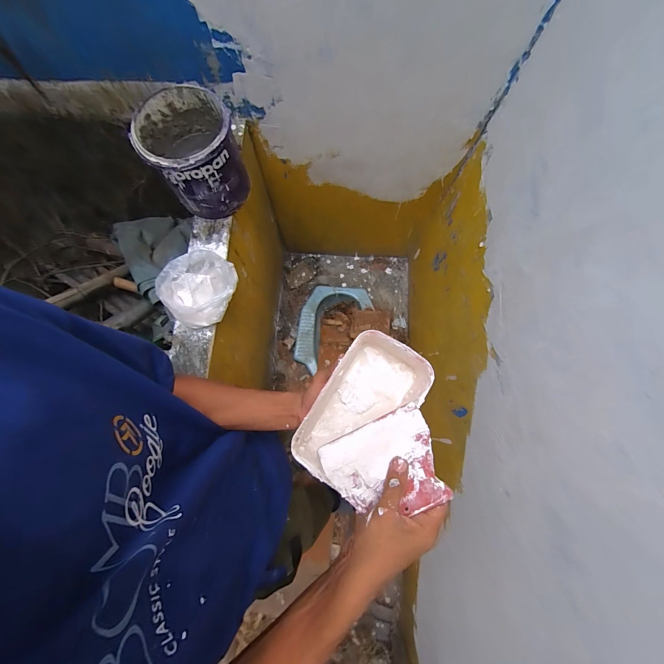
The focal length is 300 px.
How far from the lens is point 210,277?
2.168ft

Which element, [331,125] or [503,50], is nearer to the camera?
[503,50]

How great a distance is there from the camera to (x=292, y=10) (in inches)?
21.81

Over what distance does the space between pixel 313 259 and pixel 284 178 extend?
502mm

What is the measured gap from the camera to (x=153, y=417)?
1.074ft

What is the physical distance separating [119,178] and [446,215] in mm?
1097

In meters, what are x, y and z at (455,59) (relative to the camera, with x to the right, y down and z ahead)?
(0.261, -0.573, 0.631)

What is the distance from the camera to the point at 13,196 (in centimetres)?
99.2

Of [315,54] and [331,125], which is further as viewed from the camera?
[331,125]

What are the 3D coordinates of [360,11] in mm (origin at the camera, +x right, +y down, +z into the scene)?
(54, -597, 559)

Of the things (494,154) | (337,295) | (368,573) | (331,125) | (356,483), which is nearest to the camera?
(368,573)

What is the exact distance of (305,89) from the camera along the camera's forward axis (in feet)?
2.318

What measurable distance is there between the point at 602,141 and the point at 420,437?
0.480 m

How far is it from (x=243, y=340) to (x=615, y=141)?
2.711 ft

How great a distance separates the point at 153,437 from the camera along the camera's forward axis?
315 mm

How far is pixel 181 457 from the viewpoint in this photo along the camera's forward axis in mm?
346

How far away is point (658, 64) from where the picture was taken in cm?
35.0

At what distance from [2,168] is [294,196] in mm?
884

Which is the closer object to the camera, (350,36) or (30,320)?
(30,320)

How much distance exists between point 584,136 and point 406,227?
2.365 feet

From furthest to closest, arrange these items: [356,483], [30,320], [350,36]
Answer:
[350,36] > [356,483] > [30,320]

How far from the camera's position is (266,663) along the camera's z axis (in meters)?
0.282

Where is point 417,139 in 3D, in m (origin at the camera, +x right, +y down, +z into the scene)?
(0.231, -0.525, 0.816)
